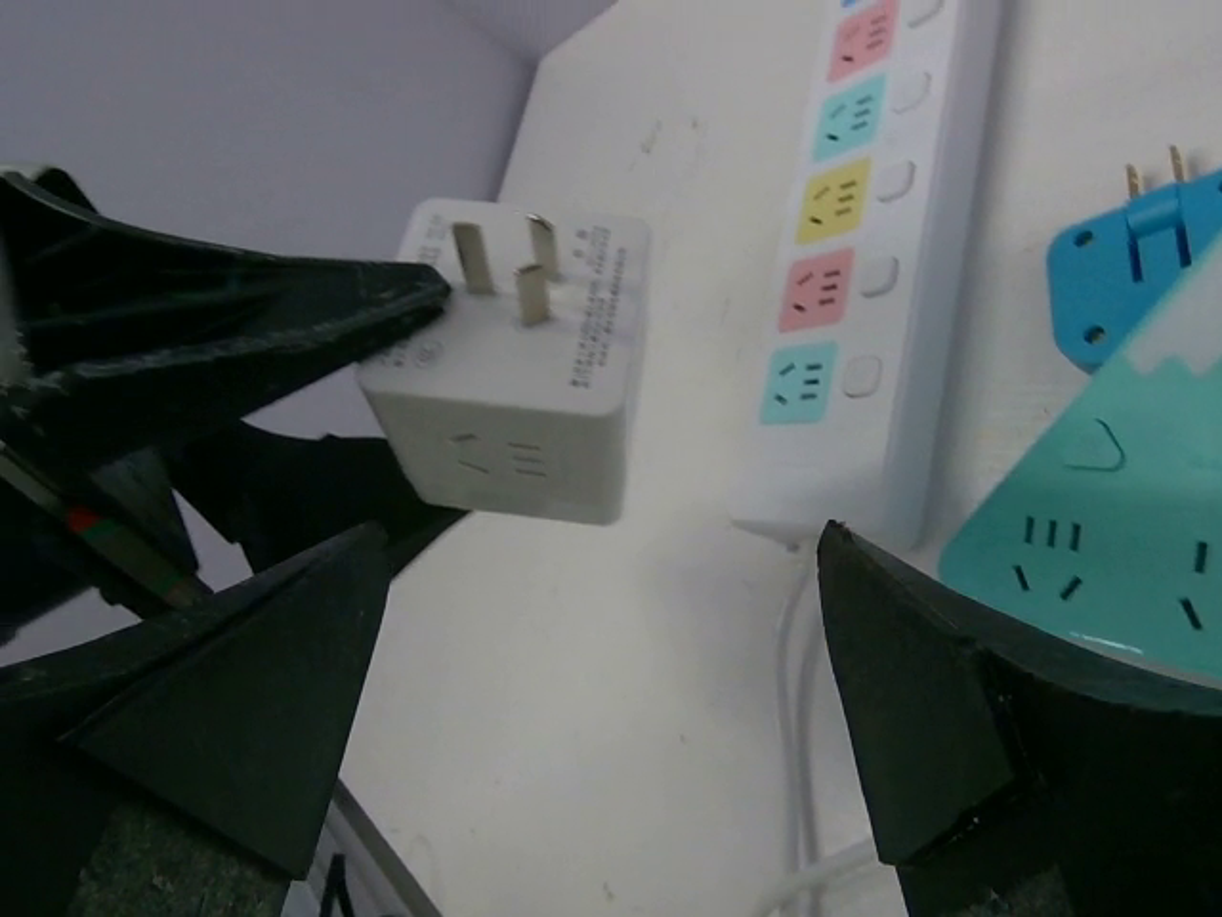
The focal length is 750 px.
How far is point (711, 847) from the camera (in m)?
0.31
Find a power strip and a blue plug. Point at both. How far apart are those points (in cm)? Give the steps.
Power strip: at (842, 434), depth ≈ 28.3 cm
Blue plug: at (1114, 262), depth ≈ 23.7 cm
Difference in the image plane ≈ 9.1 cm
Depth difference = 28.3 - 23.7 = 4.6 cm
Distance = sqrt(difference in the image plane^2 + depth difference^2) = sqrt(9.1^2 + 4.6^2) = 10.2 cm
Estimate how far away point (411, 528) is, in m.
0.21
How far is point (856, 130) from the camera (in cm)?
32.5
